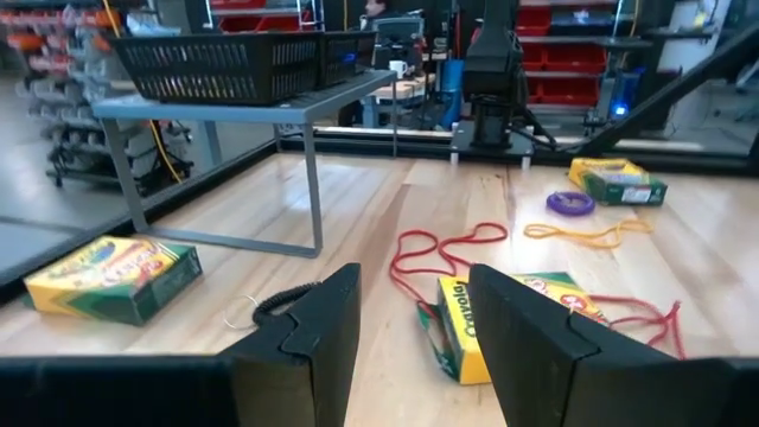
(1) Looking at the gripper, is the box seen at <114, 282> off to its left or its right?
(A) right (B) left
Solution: (B)
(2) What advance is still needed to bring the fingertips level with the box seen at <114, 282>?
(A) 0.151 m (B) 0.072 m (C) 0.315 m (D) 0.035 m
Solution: (A)
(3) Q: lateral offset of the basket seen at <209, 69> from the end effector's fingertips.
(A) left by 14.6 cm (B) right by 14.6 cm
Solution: (A)
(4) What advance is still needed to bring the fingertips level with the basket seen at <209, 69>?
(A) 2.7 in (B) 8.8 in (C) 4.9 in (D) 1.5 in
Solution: (B)
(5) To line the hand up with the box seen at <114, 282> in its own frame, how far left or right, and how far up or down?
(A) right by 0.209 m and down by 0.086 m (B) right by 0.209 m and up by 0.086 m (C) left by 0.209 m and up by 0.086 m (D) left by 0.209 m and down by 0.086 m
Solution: (D)
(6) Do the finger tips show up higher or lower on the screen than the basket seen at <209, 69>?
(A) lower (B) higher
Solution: (A)
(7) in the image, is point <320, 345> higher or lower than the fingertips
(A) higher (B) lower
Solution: (B)
